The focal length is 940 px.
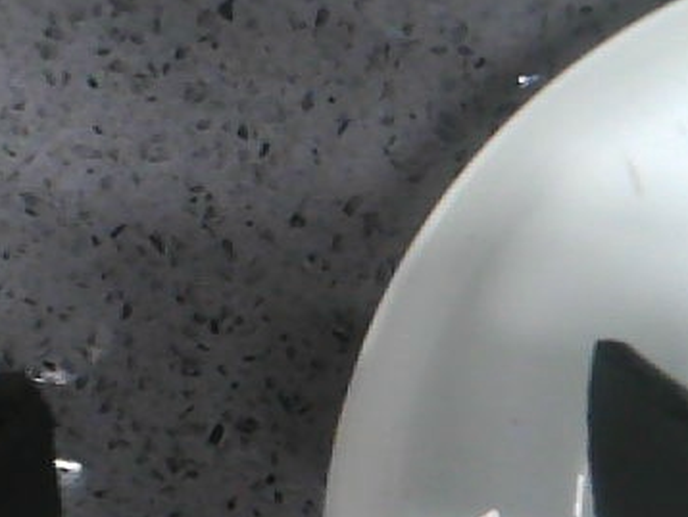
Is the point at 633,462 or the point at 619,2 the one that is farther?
the point at 619,2

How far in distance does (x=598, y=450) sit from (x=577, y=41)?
0.071m

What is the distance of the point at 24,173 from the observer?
15.6 centimetres

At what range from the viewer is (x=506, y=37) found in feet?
0.511

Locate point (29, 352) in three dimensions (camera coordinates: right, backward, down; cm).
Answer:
(-5.2, -15.7, 1.6)

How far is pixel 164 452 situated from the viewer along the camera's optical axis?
0.157 meters

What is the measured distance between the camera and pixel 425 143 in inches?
6.14

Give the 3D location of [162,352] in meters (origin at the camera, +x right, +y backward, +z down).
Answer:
(-0.030, -0.157, 0.016)

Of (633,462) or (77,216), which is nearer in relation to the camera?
(633,462)

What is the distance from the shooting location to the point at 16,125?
156 mm

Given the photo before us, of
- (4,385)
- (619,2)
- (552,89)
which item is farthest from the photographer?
(619,2)

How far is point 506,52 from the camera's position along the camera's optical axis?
0.156 meters

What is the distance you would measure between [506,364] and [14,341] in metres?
0.081

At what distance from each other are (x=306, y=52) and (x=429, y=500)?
75 mm

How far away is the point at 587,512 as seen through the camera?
155 millimetres

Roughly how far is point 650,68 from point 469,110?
29mm

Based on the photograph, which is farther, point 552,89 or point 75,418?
point 75,418

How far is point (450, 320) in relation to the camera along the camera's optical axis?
0.145 metres

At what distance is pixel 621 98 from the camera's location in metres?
0.142

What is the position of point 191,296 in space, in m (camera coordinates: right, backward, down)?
(-0.025, -0.157, 0.006)

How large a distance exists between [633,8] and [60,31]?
0.095 metres

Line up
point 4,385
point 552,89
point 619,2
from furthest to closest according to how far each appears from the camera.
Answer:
point 619,2 → point 552,89 → point 4,385
